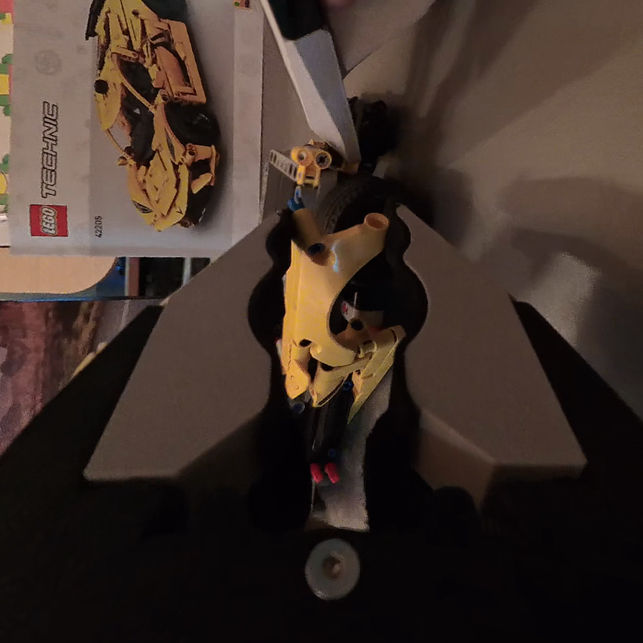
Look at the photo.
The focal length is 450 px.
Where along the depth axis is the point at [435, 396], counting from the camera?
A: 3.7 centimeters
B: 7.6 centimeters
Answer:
B
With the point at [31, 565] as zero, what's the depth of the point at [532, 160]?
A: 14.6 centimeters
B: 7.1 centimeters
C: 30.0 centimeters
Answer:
B
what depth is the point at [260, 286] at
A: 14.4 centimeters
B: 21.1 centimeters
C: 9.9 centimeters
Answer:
C
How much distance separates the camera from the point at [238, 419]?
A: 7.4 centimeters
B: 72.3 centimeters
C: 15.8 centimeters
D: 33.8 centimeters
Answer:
A
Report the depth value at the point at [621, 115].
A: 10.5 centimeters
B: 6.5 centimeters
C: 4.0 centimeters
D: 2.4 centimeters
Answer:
A
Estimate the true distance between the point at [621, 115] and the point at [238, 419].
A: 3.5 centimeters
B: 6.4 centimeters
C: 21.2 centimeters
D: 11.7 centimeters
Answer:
D
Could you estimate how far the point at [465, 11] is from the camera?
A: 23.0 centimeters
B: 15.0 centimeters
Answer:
B
